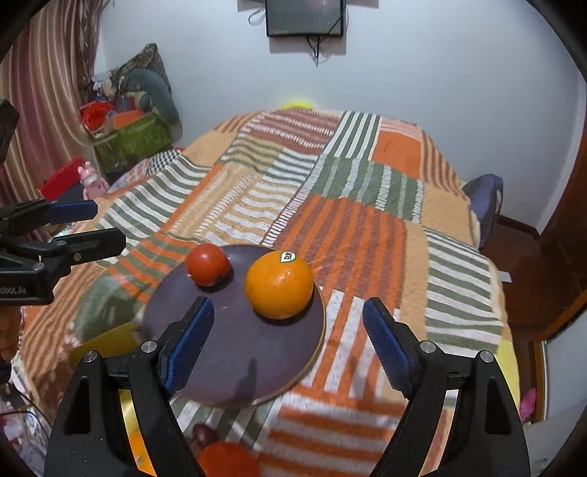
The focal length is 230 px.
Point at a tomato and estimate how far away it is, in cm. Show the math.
Position in the image: (206, 262)
Opposite edges: (195, 246), (219, 283)
Size in pixels = sqrt((219 - 195)**2 + (283 - 246)**2) = 44 px
True size ~ 4.8 cm
Distance = focal length * true size / size in pixels = 230 * 4.8 / 44 = 25.1 cm
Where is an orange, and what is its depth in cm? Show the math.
Position in the image: (278, 282)
Opposite edges: (249, 300), (310, 268)
Size in pixels = sqrt((310 - 249)**2 + (300 - 268)**2) = 69 px
True size ~ 6.3 cm
Distance = focal length * true size / size in pixels = 230 * 6.3 / 69 = 21.0 cm
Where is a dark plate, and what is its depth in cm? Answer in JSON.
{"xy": [251, 358], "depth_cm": 19.0}
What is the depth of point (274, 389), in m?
0.15
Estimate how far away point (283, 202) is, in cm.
35.7
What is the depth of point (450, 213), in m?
0.35
